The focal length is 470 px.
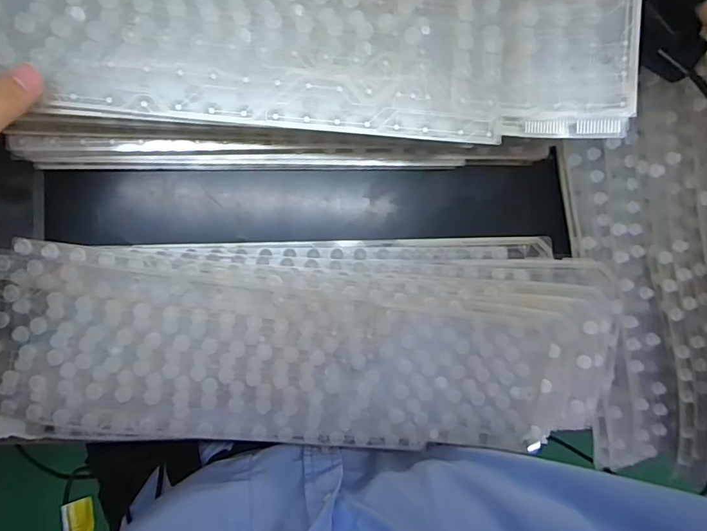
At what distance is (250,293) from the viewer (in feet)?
1.067

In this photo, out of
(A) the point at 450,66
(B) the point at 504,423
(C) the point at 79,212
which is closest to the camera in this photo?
(A) the point at 450,66

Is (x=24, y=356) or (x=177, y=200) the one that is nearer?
(x=24, y=356)

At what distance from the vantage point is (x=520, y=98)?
12.05 inches

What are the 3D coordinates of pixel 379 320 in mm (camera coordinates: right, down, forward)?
(18, 40, 345)

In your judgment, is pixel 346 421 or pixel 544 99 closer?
pixel 544 99

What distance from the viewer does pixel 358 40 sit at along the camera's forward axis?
11.20 inches

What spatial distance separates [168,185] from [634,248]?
0.395 m

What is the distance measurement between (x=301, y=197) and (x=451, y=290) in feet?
0.457

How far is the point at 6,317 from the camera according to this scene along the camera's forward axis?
30.0 cm

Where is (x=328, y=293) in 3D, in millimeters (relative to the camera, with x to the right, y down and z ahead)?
(-18, 19, 333)

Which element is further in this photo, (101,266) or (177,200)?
(177,200)

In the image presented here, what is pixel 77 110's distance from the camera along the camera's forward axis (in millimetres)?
253

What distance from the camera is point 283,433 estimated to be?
342 millimetres

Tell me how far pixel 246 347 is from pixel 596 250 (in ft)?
1.005

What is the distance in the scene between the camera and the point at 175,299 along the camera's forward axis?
31.4 centimetres

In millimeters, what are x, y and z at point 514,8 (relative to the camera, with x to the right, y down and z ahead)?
(104, -168, 304)

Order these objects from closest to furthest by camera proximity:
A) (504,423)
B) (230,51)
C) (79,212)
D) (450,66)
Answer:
(230,51) → (450,66) → (79,212) → (504,423)

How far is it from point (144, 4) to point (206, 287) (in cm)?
18.0

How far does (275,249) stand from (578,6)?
267 mm

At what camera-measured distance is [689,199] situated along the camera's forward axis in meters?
0.400

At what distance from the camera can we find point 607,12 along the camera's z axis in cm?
30.2

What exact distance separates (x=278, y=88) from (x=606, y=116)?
8.21 inches
